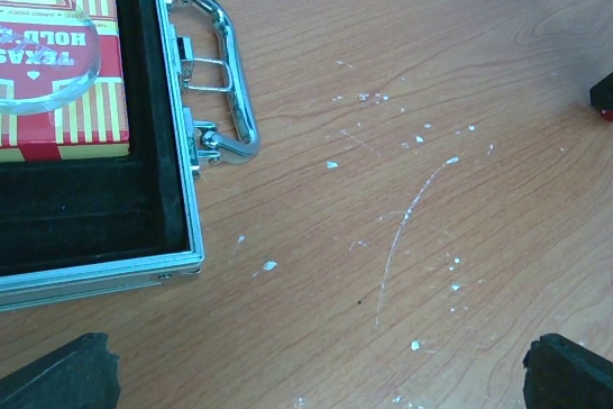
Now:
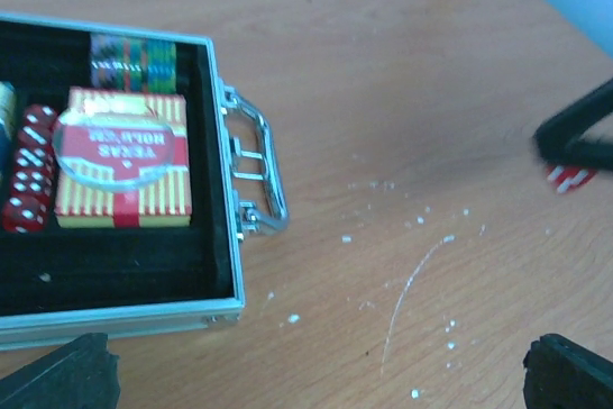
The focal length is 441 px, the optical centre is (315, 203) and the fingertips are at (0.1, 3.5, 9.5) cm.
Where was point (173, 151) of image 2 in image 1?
[99, 56]
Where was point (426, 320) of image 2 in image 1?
[427, 259]
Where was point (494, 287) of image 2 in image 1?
[503, 215]
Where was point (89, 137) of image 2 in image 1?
out of view
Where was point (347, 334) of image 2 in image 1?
[336, 281]
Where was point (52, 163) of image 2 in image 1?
out of view
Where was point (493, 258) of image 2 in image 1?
[502, 183]
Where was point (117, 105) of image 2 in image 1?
out of view
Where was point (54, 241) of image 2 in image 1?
out of view
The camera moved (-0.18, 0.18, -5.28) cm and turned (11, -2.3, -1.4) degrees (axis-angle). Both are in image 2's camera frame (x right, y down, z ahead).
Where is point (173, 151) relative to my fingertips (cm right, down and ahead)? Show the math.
Same point in image 1: (99, 56)
Lens distortion: small
Without the rotation = (99, 56) rotated by (-11, 2.3, 1.4) degrees = (132, 143)
Shift in x = 132 − 173 = -41 px
Pixels from centre = 132 − 315 = -183 px
Depth = (focal length × move right − pixels from centre × move ahead) / shift = (441 × (-0.18) − (-183) × (-5.28)) / (-41) = (-79.38 − 966.24) / (-41) = -1045.62 / (-41) = 25.5 cm
Right of the camera = (x − centre x) × depth / focal length = (173 − 315) × 25.5 / 441 = -8.2 cm
Down from the camera = (y − centre y) × depth / focal length = (151 − 203) × 25.5 / 441 = -3.0 cm
Offset = (right, down, depth) − fingertips = (-8.2, -3.0, 25.5) − (0.1, 3.5, 9.5) = (-8.3, -6.5, 16.0) cm
Between the fingers? no
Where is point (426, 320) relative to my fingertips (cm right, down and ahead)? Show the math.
Same point in image 1: (427, 259)
Lens distortion: small
Without the rotation = (427, 259) rotated by (-11, 2.3, 1.4) degrees = (449, 353)
Shift in y = 353 − 320 = 33 px
Pixels from centre = 353 − 203 = 150 px
Depth = (focal length × move down − pixels from centre × move ahead) / shift = (441 × 0.18 − 150 × (-5.28)) / 33 = (79.38 − (-792)) / 33 = 871.38 / 33 = 26.4 cm
Right of the camera = (x − centre x) × depth / focal length = (426 − 315) × 26.4 / 441 = 6.6 cm
Down from the camera = (y − centre y) × depth / focal length = (320 − 203) × 26.4 / 441 = 7.0 cm
Offset = (right, down, depth) − fingertips = (6.6, 7.0, 26.4) − (0.1, 3.5, 9.5) = (6.5, 3.5, 16.9) cm
Between the fingers? no
